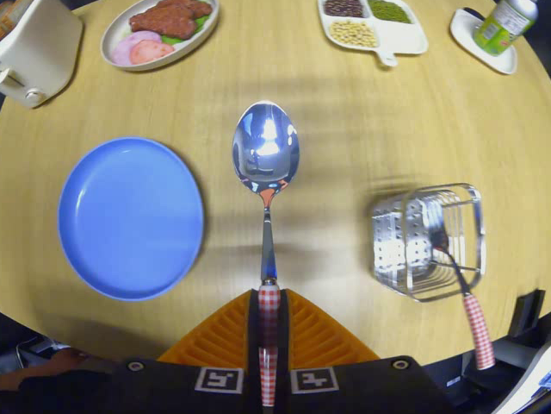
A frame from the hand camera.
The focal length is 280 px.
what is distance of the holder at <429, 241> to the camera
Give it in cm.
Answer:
26 centimetres
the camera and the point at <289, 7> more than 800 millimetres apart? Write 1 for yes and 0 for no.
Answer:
0
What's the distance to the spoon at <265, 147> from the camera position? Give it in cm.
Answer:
16 centimetres
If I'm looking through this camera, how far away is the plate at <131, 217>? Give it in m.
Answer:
0.30 metres
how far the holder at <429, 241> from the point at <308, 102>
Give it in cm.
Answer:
22 centimetres
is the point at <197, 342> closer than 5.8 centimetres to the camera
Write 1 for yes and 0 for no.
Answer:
0
